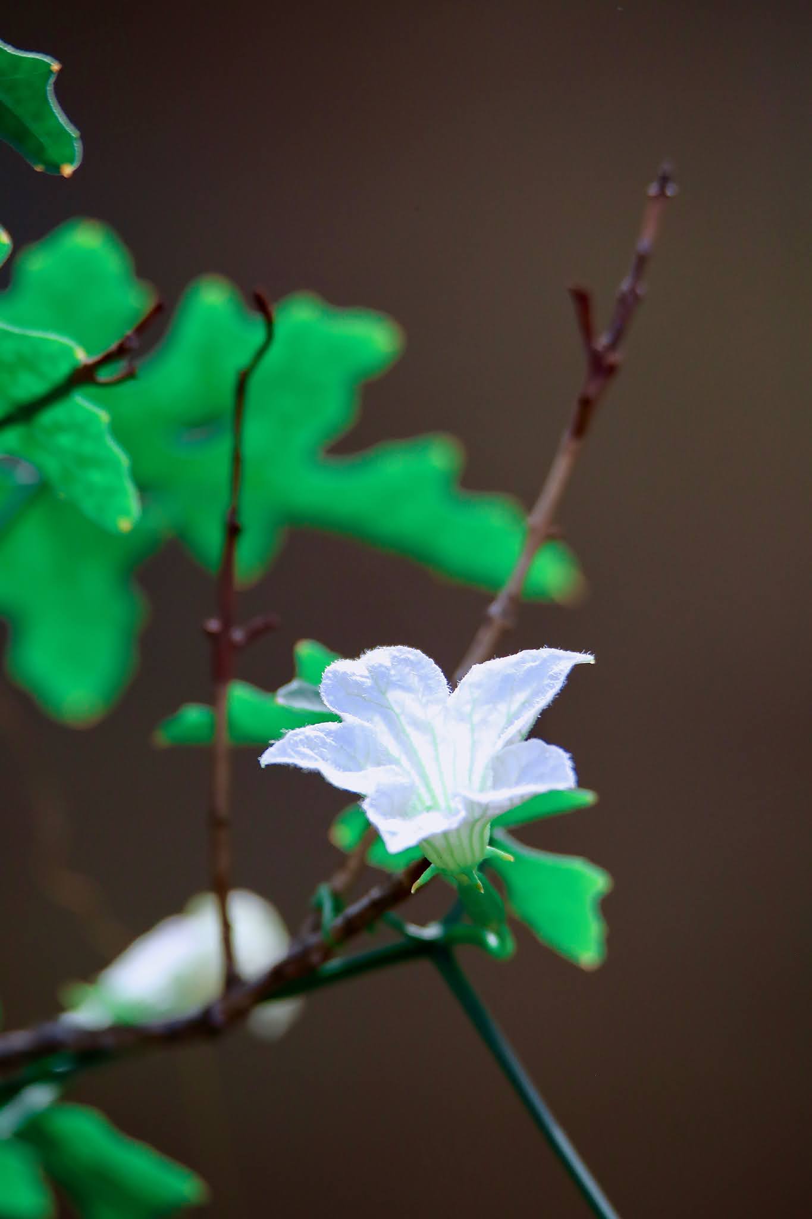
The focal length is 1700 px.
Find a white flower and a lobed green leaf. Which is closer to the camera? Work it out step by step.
White flower: at (436, 745), depth ~ 19.7 cm
Lobed green leaf: at (557, 899), depth ~ 25.4 cm
Compare the depths: 19.7 < 25.4
Closer to the camera: white flower
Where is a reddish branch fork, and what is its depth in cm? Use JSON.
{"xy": [223, 657], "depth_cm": 25.4}
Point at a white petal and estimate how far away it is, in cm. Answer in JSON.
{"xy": [396, 708], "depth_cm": 19.7}
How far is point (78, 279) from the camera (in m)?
0.327
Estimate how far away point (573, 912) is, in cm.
25.5
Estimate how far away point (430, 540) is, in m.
0.369
